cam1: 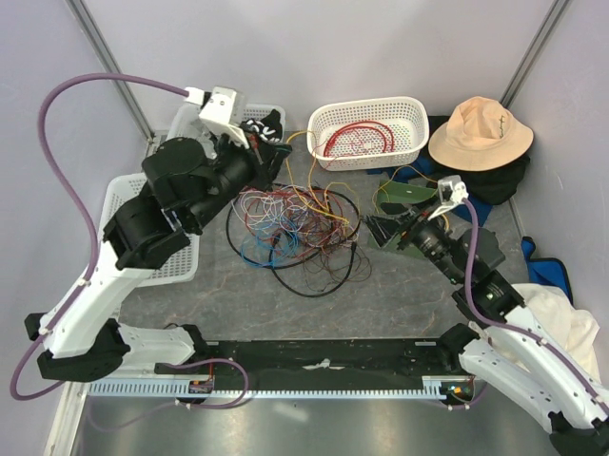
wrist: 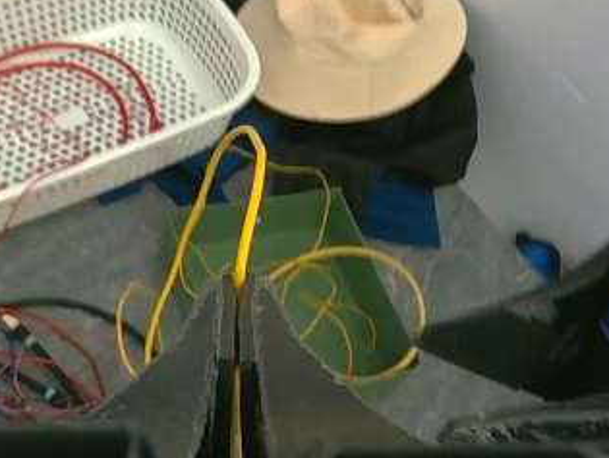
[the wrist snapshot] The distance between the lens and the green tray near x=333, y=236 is 775 mm.
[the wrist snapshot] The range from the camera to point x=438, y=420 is 731 mm.
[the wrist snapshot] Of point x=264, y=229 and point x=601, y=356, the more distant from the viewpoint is point x=264, y=229.
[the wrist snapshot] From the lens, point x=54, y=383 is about 621 mm away.
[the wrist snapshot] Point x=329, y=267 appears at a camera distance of 775 mm.
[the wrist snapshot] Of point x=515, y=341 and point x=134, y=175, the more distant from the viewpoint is point x=134, y=175.
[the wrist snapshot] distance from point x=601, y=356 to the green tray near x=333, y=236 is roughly 411 mm
